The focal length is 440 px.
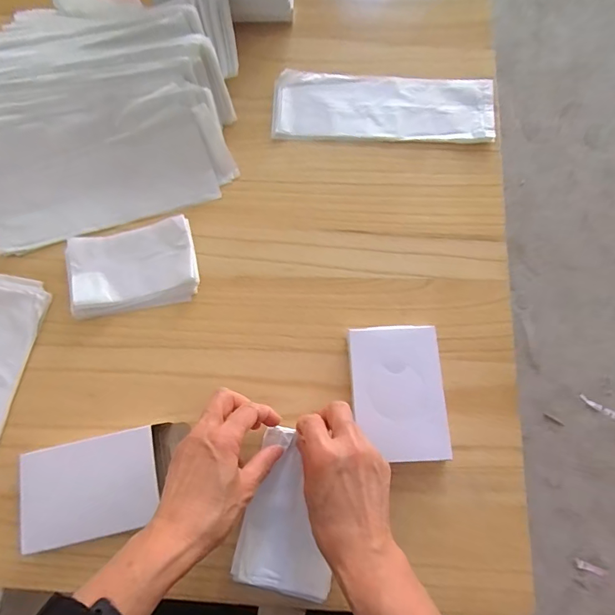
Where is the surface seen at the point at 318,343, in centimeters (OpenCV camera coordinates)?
(1.1, 3.7, 44.1)

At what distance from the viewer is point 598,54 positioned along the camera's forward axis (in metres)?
1.098

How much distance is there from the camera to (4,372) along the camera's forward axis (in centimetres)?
43.3

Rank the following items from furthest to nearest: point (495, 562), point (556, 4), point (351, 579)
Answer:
point (556, 4), point (495, 562), point (351, 579)

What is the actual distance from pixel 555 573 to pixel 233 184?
86.5 centimetres

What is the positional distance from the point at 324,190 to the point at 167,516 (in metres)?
0.355

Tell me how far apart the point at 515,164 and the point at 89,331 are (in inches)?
37.75

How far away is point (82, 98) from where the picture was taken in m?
0.469

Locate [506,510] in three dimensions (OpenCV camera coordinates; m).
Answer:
(0.179, 0.183, 0.392)

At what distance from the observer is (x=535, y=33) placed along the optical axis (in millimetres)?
1120

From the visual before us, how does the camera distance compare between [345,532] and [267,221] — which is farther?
[267,221]

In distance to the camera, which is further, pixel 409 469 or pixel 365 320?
pixel 365 320

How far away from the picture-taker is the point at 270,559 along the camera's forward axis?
37.6 cm

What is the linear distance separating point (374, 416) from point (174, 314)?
226mm

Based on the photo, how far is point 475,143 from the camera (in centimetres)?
48.7

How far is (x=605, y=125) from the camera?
103.8 cm

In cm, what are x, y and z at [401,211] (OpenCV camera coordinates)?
(10.3, -10.5, 47.8)

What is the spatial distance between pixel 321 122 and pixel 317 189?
0.272ft

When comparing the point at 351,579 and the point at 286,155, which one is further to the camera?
the point at 286,155

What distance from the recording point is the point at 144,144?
1.569ft

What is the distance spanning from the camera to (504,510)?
0.392m

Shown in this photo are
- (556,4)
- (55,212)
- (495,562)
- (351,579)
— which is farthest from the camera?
(556,4)

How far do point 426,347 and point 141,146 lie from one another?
371mm
